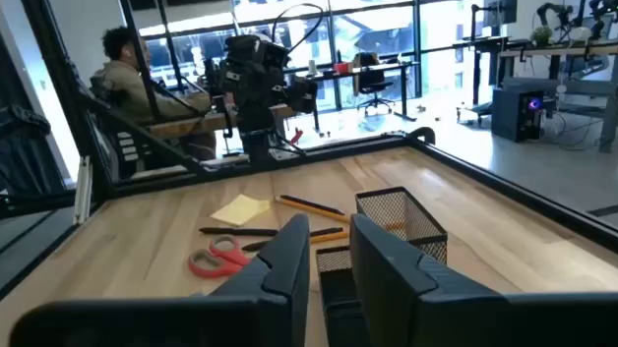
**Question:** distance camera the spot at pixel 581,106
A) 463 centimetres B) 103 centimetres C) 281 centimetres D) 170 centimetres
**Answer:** C) 281 centimetres

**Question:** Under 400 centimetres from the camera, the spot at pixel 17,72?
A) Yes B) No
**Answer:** A) Yes

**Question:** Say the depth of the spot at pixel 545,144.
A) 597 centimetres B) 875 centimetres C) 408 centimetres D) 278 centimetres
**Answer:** D) 278 centimetres

